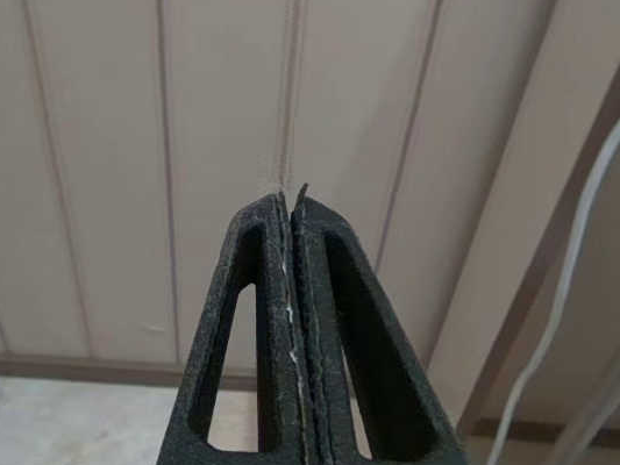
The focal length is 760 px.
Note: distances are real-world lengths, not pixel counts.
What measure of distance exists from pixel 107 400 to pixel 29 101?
45.4cm

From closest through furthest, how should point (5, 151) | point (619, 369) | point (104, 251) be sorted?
point (619, 369) → point (5, 151) → point (104, 251)

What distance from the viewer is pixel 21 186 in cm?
78.1

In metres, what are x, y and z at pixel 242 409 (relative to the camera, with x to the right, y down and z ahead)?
(-0.093, 0.243, 1.027)

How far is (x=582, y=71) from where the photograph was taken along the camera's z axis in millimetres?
547

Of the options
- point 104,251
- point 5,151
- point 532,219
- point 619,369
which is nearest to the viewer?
point 619,369

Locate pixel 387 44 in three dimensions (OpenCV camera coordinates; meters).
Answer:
(0.067, -0.164, 0.679)

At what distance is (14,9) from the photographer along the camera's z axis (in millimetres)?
640

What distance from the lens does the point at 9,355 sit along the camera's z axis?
3.222ft

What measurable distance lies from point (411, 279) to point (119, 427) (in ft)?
1.389

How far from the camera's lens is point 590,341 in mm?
921

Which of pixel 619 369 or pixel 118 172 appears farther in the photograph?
pixel 118 172

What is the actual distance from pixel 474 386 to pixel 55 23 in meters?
0.525

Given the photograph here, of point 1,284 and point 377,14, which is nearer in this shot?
point 377,14

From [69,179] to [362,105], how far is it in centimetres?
31.1

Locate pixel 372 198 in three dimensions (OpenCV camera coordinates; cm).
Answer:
(6.4, -3.5, 80.4)

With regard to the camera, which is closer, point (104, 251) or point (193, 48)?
point (193, 48)

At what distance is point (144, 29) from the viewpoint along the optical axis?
2.162ft

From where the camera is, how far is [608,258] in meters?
0.824

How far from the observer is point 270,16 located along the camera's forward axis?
0.657m

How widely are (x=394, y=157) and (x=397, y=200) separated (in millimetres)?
58

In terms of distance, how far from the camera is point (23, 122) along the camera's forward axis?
0.723 m

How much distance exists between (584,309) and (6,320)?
69.5cm
